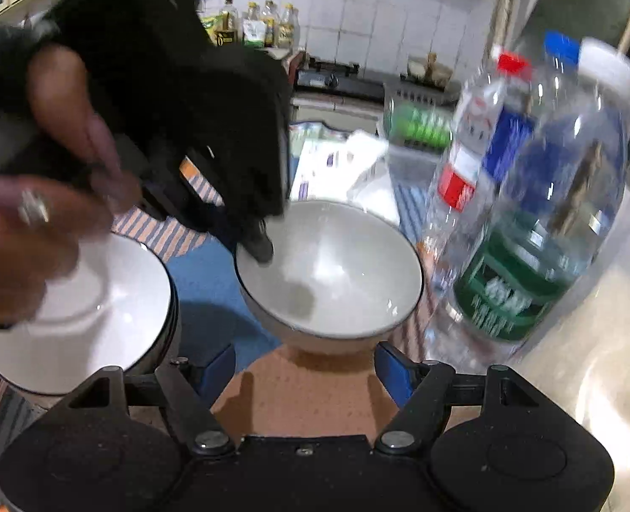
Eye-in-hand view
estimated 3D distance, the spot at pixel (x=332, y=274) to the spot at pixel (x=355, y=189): 3.1 inches
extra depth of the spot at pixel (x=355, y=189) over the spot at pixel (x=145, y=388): 7.5 inches
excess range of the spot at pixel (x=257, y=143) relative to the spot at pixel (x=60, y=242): 1.5 inches
